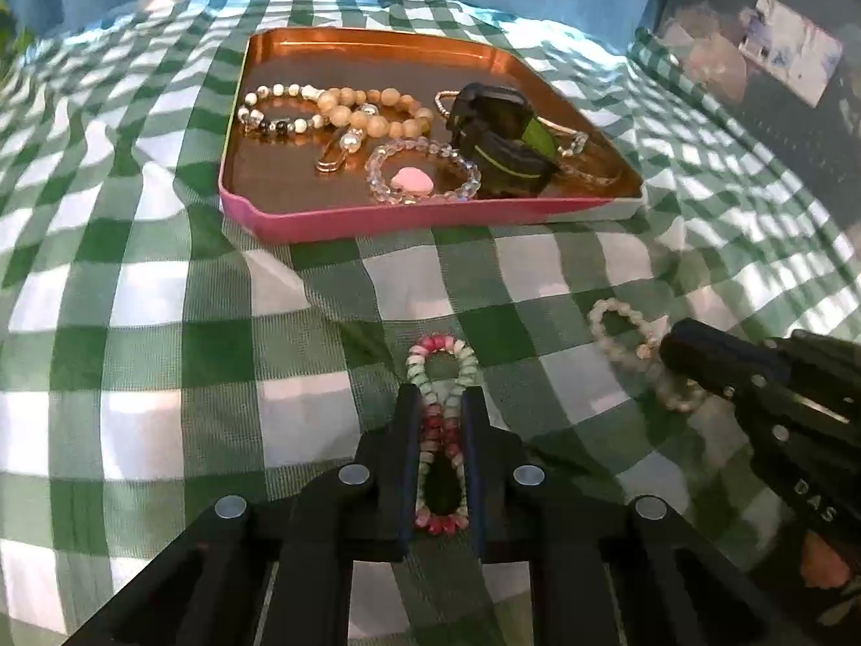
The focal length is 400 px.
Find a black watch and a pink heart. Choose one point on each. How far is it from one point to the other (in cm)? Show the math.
Black watch: at (502, 143), depth ~ 19.8 cm
Pink heart: at (414, 179), depth ~ 19.6 cm
Difference in the image plane ~ 5.0 cm
Depth difference = 19.8 - 19.6 = 0.2 cm
Distance = sqrt(difference in the image plane**2 + depth difference**2) = sqrt(5.0**2 + 0.2**2) = 5.0 cm
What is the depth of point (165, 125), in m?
0.184
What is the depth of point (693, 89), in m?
0.472
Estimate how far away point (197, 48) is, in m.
0.268
